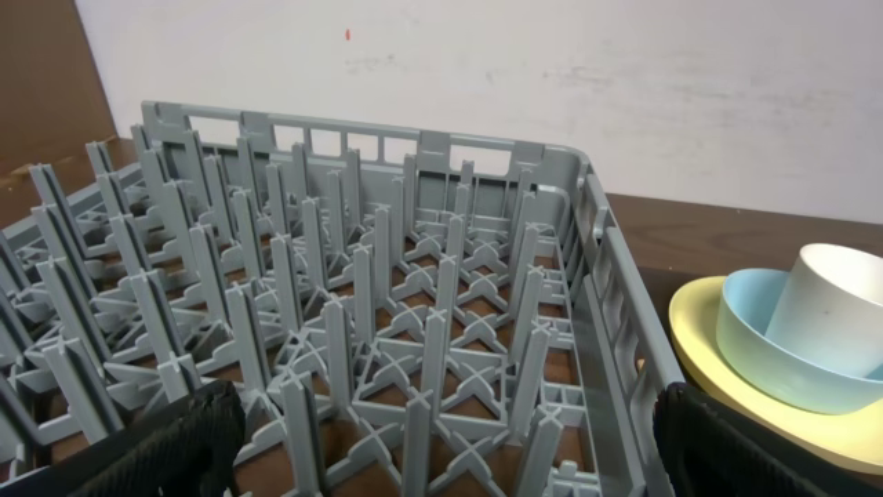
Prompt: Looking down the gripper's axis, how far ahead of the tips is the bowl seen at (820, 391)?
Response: Around 14.3 cm to go.

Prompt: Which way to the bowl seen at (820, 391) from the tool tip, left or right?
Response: From what I can see, right.

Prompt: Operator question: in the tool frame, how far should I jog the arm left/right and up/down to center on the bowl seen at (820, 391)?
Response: The gripper should go 23.8 cm right and 13.2 cm down.

